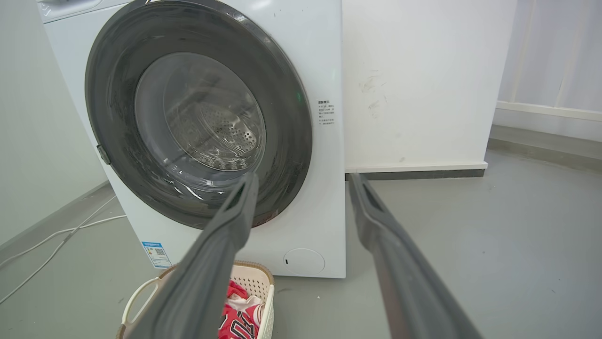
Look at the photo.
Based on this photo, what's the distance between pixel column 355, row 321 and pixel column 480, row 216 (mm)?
The distance is about 640 mm.
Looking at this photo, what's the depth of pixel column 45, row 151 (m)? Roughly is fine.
Its depth is about 1.02 m.
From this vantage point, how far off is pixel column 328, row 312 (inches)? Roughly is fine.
Pixel column 328, row 312 sits about 24 in away.
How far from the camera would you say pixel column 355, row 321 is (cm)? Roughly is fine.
I'd say 57 cm.
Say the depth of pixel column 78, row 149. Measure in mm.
1164 mm or so.
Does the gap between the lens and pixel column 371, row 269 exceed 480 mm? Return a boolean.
True
